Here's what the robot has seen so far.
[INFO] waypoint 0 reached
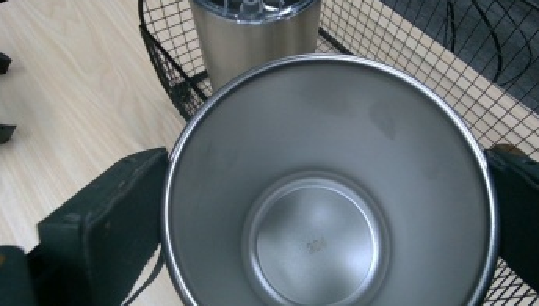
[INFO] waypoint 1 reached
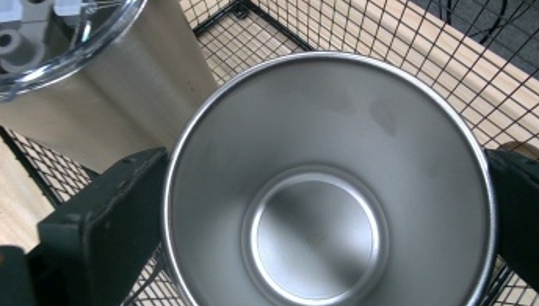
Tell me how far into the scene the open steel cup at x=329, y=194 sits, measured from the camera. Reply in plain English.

The open steel cup at x=329, y=194 has a depth from the camera of 11.1 centimetres.

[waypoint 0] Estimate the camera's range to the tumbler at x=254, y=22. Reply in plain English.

From the lens, the tumbler at x=254, y=22 is about 18.7 centimetres away.

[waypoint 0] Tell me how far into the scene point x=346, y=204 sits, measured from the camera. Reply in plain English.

From where the picture was taken, point x=346, y=204 is about 11.0 centimetres away.

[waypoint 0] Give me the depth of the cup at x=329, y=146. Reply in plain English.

The photo places the cup at x=329, y=146 at a depth of 10.6 centimetres.

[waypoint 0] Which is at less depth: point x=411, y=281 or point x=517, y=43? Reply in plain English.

Comparing point x=411, y=281 and point x=517, y=43, the smaller distance from the camera belongs to point x=411, y=281.

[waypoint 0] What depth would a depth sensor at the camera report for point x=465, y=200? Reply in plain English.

From the lens, point x=465, y=200 is about 8.4 centimetres away.

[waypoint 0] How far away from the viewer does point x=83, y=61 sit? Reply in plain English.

The distance between the lens and point x=83, y=61 is 40.0 centimetres.

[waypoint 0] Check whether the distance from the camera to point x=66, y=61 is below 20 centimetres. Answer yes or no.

no

